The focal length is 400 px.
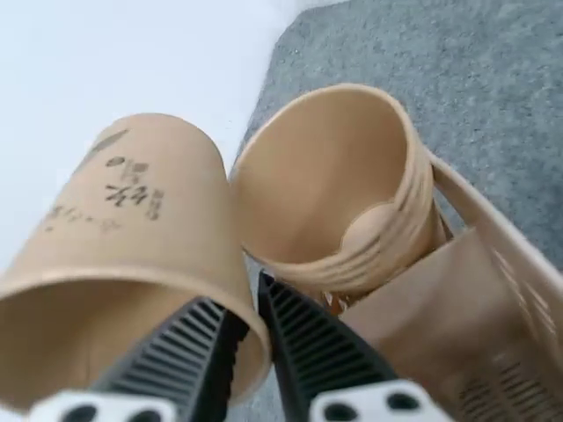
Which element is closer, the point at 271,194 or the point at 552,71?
the point at 271,194

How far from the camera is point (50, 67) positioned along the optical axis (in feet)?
1.16

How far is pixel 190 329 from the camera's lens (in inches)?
3.86

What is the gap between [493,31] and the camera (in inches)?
13.56

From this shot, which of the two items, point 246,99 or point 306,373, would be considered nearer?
point 306,373

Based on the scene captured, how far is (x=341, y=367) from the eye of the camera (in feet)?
0.29

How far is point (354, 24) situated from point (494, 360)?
39.7 centimetres

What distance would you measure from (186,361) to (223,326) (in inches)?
0.56

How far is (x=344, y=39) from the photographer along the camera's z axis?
1.548 feet

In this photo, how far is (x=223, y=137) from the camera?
50.0 centimetres

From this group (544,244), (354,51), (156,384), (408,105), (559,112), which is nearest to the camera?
(156,384)

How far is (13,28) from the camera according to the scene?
33.2 cm

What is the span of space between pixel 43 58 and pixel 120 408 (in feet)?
1.22

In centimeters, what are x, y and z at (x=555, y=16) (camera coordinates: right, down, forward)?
(22.0, -15.7, 31.5)

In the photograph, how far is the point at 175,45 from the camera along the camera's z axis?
17.71 inches

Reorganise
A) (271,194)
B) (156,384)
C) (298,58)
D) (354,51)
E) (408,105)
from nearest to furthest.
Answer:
(156,384)
(271,194)
(408,105)
(354,51)
(298,58)

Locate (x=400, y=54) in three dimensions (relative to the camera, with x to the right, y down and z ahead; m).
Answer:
(0.121, -0.160, 0.403)

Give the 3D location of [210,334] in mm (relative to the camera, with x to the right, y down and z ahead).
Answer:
(-17, 30, 97)

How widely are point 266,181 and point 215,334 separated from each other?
0.342ft

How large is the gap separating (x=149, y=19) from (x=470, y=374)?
0.44 meters

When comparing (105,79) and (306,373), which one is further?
(105,79)

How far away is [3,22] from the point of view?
1.068ft

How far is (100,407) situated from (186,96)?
1.415ft
